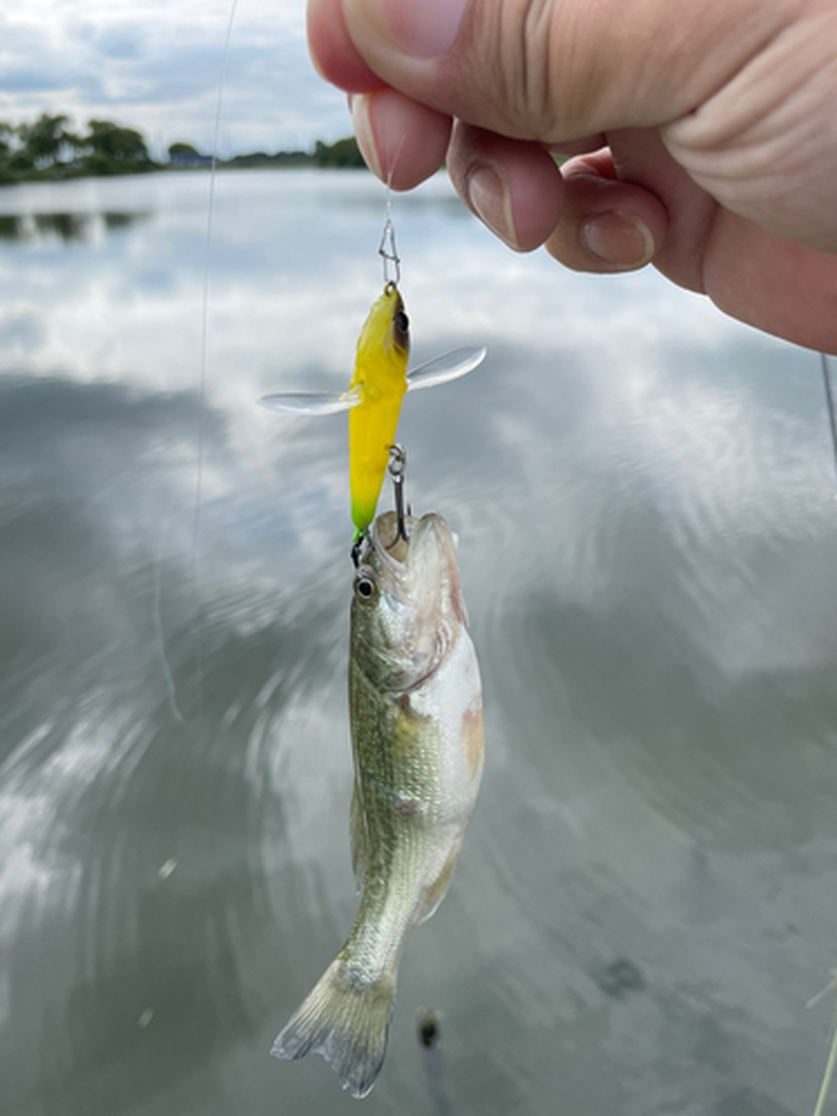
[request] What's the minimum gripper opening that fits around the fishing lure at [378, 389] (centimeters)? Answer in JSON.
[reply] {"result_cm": 4.0}
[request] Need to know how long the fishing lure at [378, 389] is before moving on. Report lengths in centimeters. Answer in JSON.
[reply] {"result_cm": 6.2}
